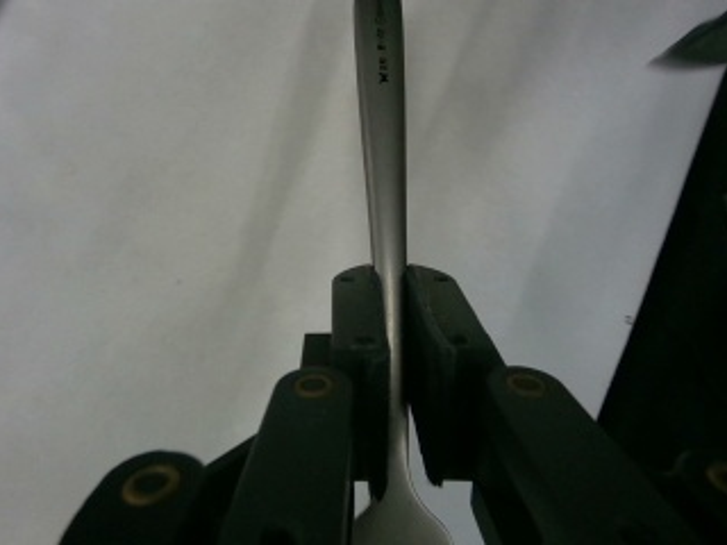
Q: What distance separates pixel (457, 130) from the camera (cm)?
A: 16.8 centimetres
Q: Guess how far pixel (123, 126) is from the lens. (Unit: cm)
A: 15.1 centimetres
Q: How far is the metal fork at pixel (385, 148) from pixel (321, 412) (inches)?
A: 2.1 inches
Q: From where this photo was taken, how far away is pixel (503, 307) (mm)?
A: 166 millimetres
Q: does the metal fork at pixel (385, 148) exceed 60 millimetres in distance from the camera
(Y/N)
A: Y
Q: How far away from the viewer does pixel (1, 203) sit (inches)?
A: 5.7 inches
